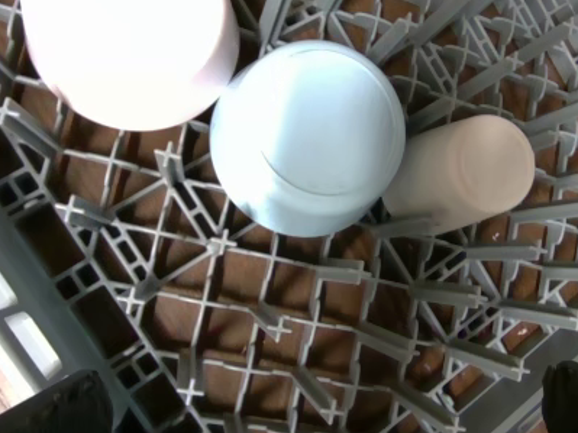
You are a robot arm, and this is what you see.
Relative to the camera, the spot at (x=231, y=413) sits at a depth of thirty-one centimetres.
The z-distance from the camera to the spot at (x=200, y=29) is twenty-five centimetres.
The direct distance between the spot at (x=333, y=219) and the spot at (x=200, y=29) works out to twelve centimetres.
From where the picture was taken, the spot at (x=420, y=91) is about thirty-six centimetres away.
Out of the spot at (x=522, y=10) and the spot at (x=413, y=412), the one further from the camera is the spot at (x=522, y=10).
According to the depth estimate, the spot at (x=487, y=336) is thirty-six centimetres from the camera.
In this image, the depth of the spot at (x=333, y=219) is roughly twenty-six centimetres.
